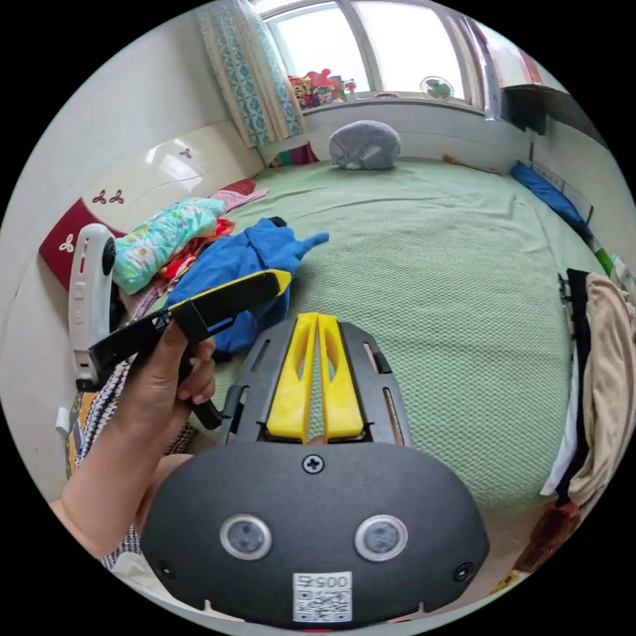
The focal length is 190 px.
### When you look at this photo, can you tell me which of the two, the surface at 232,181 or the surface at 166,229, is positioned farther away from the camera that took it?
the surface at 232,181

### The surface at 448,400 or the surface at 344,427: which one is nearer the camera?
the surface at 344,427

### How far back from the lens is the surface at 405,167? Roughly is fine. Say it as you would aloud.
sixty-nine centimetres

